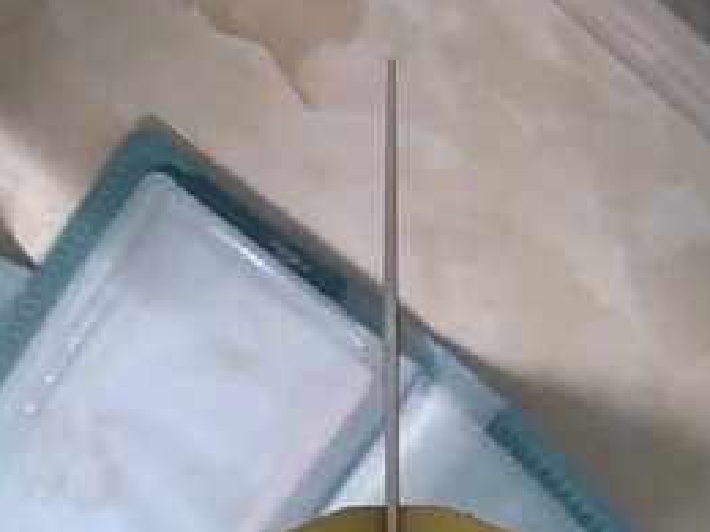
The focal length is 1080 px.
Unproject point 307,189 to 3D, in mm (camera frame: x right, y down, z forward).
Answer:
(-10, -17, 229)

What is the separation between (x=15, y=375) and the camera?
0.784ft

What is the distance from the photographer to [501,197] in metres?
0.221

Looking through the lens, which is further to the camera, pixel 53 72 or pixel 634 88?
pixel 53 72

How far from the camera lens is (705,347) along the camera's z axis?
21.7cm

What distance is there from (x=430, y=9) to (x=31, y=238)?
10.2cm

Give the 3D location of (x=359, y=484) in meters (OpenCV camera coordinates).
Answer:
(0.001, 0.044, 0.225)

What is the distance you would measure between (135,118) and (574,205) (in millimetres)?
96

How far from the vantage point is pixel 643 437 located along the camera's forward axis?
0.221m

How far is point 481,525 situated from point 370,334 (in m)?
0.133

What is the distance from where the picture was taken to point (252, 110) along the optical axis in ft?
0.751

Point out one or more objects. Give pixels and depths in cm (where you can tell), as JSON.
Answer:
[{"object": "thin pale credit card", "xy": [391, 315]}, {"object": "holder", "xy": [173, 421], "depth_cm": 22.9}]

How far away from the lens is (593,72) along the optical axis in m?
0.214

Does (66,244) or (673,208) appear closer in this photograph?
(673,208)

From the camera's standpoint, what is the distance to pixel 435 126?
0.727 ft

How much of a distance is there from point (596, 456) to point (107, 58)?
0.440ft

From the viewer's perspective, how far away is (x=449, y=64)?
219 millimetres
